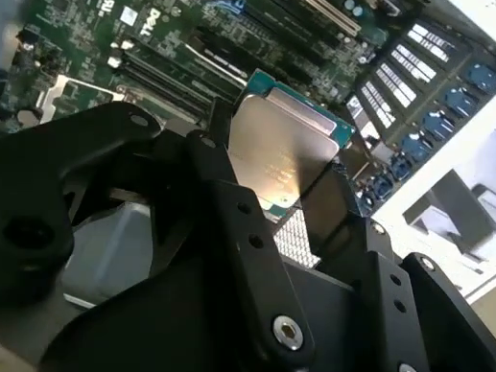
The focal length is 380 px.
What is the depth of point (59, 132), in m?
0.09
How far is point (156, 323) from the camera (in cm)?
6.3
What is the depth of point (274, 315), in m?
0.06
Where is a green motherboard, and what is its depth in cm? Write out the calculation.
Pixel: (161, 22)
Opposite edges: (24, 28), (400, 28)
Size in the image = 400 − 24 = 376 px
Physical size ≈ 33.7 cm
Distance = focal length × physical size ÷ size in the image = 380 × 33.7 ÷ 376 = 34.1 cm
